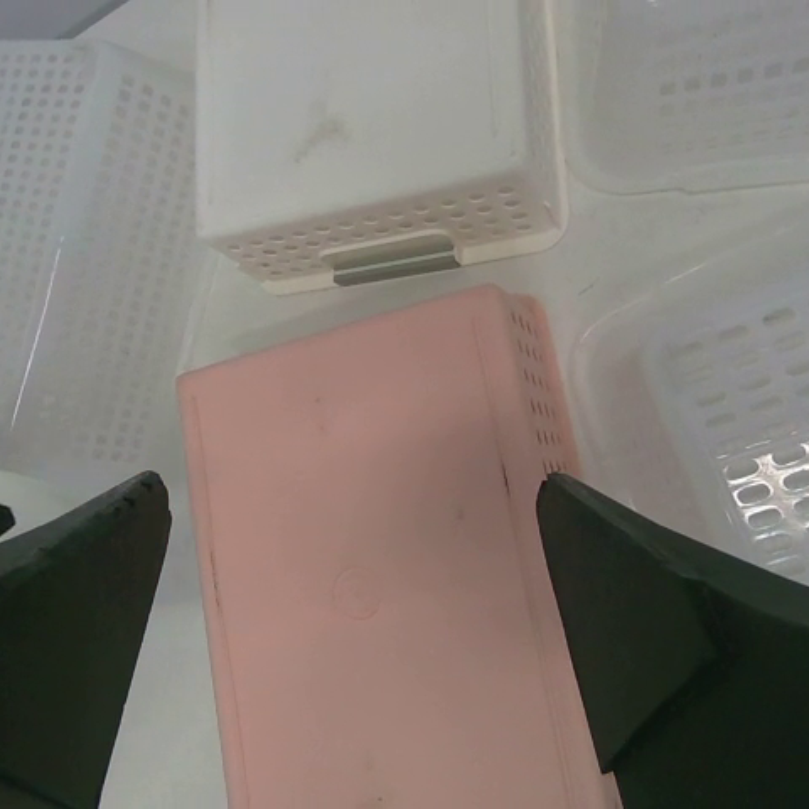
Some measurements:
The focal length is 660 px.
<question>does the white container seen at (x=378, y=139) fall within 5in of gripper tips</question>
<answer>No</answer>
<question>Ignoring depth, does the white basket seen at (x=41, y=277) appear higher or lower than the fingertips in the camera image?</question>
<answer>Higher</answer>
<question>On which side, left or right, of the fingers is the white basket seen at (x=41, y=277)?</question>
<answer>Left</answer>
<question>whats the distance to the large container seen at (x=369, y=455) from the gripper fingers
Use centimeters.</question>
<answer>About 16.8cm</answer>
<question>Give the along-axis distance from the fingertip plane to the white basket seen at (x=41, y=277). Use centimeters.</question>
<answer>About 25.4cm</answer>
